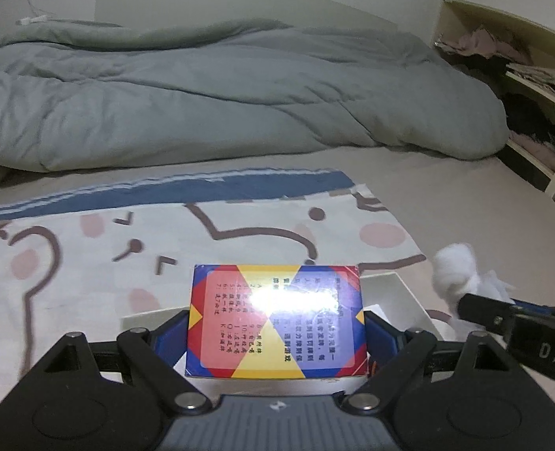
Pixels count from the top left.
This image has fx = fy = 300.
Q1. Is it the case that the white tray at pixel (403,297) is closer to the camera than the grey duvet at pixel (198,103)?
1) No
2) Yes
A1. 2

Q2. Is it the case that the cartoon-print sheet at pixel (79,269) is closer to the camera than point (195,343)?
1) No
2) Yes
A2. 1

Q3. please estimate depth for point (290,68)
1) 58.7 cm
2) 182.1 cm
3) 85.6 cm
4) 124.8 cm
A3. 1

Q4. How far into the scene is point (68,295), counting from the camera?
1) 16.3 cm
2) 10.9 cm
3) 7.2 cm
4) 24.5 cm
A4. 4

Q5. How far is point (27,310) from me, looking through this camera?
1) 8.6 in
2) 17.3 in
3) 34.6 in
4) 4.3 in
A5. 1

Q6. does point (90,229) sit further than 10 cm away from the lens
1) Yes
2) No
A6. 1

